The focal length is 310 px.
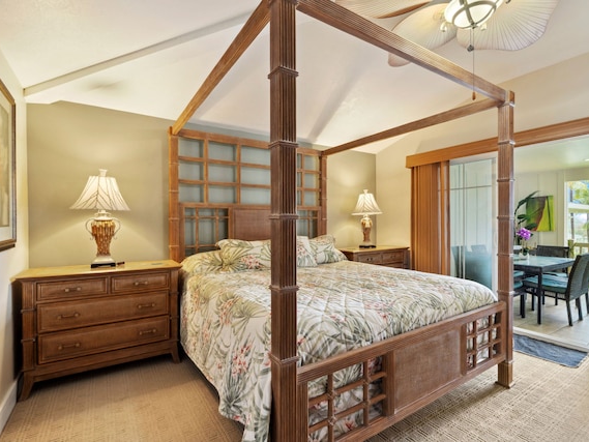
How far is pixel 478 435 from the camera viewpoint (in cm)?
167

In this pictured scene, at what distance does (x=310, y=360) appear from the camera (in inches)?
52.6

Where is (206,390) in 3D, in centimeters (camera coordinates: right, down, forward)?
(-62, 121, 222)

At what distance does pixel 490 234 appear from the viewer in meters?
3.50

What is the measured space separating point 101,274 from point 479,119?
13.3 ft

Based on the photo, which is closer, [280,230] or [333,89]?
[280,230]

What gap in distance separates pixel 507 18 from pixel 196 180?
9.29 ft

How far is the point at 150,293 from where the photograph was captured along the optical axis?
101 inches

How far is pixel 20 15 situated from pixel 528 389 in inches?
152

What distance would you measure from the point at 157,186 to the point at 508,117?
3.09 meters

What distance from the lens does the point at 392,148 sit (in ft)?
14.8

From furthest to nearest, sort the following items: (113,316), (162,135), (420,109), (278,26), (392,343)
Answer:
(420,109) > (162,135) > (113,316) > (392,343) > (278,26)

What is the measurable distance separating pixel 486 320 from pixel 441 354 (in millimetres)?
596

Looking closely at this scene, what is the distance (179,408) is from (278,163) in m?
1.77

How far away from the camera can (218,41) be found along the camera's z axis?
7.34ft

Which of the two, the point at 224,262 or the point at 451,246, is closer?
the point at 224,262

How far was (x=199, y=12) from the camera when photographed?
1.83m

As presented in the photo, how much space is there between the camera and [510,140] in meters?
2.15

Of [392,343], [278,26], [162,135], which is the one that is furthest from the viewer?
[162,135]

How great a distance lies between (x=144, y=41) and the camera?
203 centimetres

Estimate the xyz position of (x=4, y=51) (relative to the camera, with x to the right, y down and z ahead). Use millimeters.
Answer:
(-1749, -1027, 1927)

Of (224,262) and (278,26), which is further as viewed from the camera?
(224,262)

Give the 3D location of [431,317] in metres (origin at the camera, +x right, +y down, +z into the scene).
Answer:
(0.81, 0.57, 1.79)
